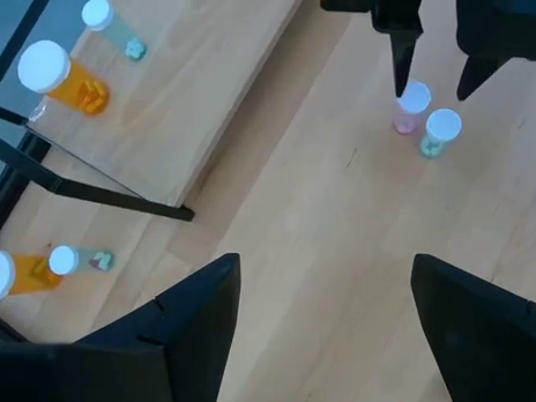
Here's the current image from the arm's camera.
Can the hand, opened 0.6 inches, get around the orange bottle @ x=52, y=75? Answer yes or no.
no
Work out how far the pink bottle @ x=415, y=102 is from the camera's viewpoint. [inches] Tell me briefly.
That's 12.0 inches.
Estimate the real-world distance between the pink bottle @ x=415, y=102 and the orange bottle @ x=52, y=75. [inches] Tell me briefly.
Somewhere around 12.1 inches.
